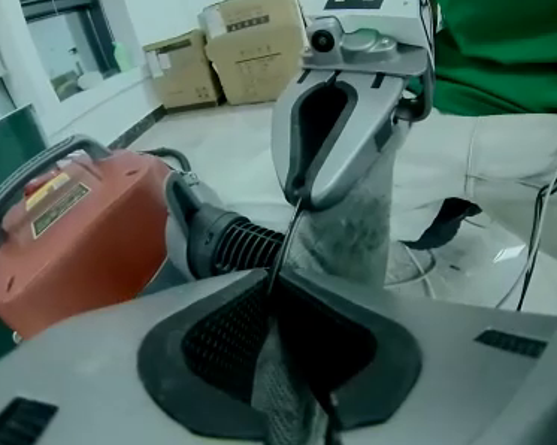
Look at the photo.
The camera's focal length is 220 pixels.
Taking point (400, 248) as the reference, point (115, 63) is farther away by 0.570 metres.
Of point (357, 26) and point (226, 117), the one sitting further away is point (226, 117).
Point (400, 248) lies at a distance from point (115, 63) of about 1.941 metres.
